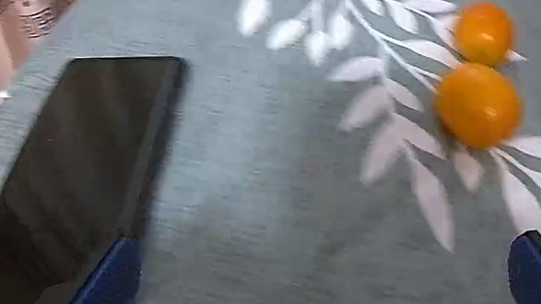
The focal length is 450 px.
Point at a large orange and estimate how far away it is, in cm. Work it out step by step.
Location: (478, 107)
Edge pixels: (446, 74), (509, 136)
Size in pixels = sqrt((509 - 446)^2 + (136 - 74)^2) = 88 px
Real size: about 4.2 cm
Depth = focal length * real size / size in pixels = 450 * 4.2 / 88 = 21.5 cm
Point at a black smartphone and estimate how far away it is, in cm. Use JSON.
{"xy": [76, 190], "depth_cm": 17.3}
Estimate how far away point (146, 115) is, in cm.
20.9
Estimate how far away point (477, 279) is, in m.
0.163
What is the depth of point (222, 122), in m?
0.218
